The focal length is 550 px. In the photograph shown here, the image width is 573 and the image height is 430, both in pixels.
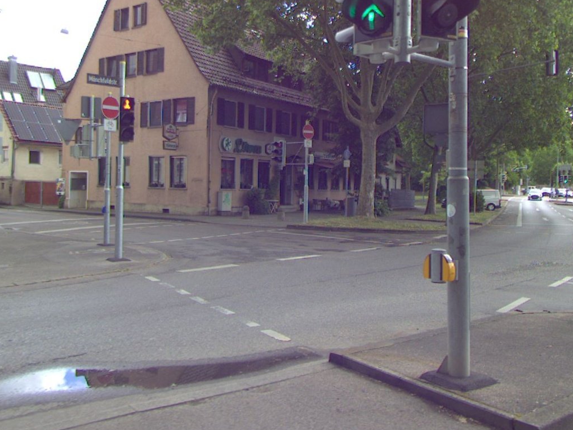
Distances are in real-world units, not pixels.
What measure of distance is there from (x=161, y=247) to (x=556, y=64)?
22.2m

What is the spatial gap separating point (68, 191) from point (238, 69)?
43.3 feet

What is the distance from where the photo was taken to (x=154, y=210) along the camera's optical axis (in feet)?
92.5

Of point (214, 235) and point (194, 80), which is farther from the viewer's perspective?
point (194, 80)

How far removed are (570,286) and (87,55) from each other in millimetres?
30239

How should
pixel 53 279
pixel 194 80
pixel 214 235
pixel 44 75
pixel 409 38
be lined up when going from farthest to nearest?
1. pixel 44 75
2. pixel 194 80
3. pixel 214 235
4. pixel 53 279
5. pixel 409 38

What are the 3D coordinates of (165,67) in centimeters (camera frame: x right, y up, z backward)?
(-650, 755, -2894)

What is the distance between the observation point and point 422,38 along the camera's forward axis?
3.74m

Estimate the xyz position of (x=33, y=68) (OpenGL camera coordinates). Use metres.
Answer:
(-23.43, 12.95, -49.02)

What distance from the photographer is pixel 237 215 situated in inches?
1037

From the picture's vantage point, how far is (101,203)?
1269 inches

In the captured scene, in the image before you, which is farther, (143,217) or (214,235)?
(143,217)

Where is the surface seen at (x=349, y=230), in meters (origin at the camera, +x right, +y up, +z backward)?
(2.18, -0.51, -20.14)

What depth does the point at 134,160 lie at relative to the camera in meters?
30.5

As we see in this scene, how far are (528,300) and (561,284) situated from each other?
1823 mm

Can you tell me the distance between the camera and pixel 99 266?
9.85 metres

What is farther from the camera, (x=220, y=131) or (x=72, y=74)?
(x=72, y=74)

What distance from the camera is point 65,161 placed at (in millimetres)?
33993

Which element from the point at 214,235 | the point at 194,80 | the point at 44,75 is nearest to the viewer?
the point at 214,235

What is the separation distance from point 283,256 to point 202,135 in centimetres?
1645

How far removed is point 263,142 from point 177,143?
17.9ft

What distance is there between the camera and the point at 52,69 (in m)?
50.5

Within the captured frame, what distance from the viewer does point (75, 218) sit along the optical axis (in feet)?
73.7
